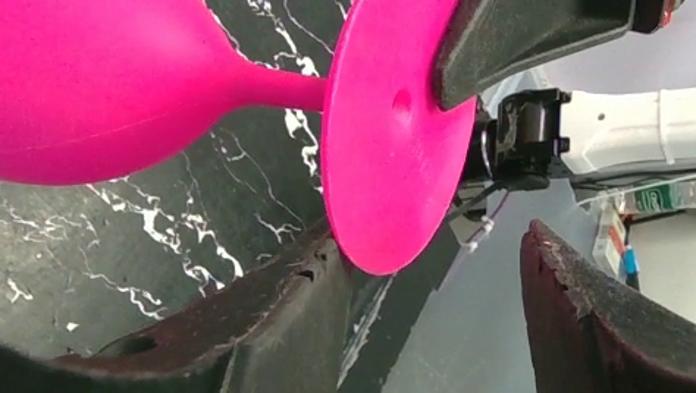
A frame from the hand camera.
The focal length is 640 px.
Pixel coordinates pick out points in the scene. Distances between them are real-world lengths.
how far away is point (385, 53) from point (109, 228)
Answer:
31.1 cm
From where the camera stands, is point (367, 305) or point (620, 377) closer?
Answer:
Point (620, 377)
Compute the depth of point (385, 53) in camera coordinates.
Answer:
12.8 cm
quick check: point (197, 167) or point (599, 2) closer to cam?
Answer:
Point (599, 2)
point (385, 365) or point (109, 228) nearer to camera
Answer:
Point (109, 228)
